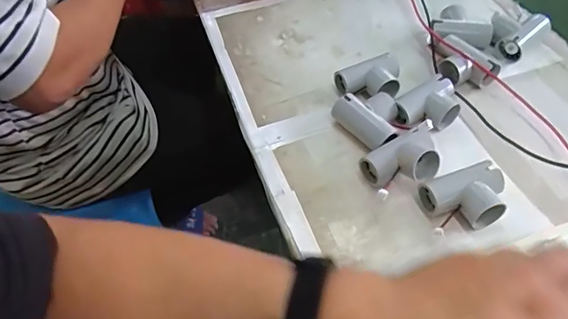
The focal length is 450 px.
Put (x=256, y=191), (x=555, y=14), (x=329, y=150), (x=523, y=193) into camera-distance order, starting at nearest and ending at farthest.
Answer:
(x=523, y=193)
(x=329, y=150)
(x=256, y=191)
(x=555, y=14)

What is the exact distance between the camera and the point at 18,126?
2.071ft

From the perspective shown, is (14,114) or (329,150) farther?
(14,114)

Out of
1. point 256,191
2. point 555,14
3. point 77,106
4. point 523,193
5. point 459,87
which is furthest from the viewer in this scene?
point 555,14

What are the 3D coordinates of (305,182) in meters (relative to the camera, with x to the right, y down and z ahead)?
(0.022, 0.024, 0.474)

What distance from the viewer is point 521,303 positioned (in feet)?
0.841

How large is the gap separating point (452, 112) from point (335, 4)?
26.9 cm

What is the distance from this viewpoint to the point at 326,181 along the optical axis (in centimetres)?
47.1

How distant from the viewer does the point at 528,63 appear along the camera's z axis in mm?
582

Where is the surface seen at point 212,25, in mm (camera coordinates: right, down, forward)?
(-108, -202, 673)

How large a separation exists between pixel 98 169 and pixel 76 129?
7.3 centimetres

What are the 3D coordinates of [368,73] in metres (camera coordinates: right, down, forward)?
(0.099, -0.101, 0.530)

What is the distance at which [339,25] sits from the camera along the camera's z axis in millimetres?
644

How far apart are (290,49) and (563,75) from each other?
0.345 meters

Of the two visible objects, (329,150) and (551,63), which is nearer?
(329,150)

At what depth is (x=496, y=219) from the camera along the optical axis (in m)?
0.427

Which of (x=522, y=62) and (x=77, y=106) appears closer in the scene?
(x=522, y=62)

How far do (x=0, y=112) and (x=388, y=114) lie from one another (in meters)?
0.509

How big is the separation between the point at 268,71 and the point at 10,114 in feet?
1.180

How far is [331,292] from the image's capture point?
0.270m

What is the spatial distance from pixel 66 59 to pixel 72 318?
36.7cm

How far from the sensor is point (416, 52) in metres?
0.598

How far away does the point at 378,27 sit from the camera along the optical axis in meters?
0.647
